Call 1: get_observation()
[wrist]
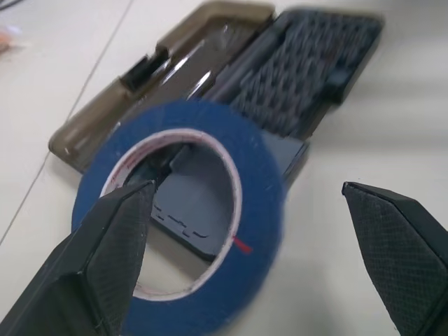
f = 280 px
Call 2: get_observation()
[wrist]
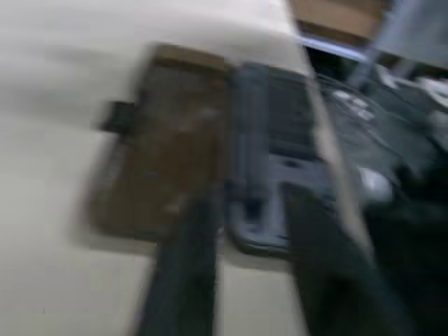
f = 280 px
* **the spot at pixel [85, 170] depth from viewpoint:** 173 mm.
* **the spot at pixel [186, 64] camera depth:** 263 mm.
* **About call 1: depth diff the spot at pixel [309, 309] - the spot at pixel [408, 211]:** 37 mm.
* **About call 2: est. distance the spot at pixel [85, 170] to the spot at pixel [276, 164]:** 129 mm.
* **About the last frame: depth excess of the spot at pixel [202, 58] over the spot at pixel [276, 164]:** 73 mm.
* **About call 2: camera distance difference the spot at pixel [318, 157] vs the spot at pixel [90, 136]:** 31 mm.
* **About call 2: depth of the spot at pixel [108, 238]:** 150 mm.
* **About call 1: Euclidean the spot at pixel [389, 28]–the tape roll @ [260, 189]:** 171 mm.
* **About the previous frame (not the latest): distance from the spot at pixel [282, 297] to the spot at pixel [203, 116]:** 90 mm.
